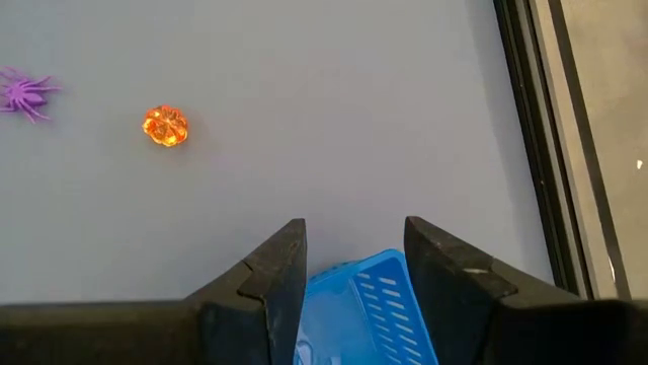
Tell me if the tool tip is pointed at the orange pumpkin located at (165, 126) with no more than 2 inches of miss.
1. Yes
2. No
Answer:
2
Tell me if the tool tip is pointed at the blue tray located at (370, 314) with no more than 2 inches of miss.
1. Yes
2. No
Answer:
2
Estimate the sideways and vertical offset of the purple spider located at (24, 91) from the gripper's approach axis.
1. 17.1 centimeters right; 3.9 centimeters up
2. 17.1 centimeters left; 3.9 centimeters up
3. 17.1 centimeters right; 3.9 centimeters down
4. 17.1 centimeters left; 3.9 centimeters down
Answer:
2
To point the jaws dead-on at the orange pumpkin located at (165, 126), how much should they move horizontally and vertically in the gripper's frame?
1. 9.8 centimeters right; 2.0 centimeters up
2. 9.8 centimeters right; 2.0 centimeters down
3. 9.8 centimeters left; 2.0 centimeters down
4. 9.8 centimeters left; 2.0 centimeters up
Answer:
4
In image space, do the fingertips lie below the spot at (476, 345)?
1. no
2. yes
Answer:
1
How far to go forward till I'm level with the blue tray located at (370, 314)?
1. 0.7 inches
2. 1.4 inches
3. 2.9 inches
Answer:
3
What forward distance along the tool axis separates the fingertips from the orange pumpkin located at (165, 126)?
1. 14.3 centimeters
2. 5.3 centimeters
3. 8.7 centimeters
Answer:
3
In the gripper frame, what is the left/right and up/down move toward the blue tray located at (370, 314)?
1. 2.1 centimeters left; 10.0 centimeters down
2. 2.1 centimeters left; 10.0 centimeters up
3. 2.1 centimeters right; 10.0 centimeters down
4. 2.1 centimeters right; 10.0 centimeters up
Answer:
3
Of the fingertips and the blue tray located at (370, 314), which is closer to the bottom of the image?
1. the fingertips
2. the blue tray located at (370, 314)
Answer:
2
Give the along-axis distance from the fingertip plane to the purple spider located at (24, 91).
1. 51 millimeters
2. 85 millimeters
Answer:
2
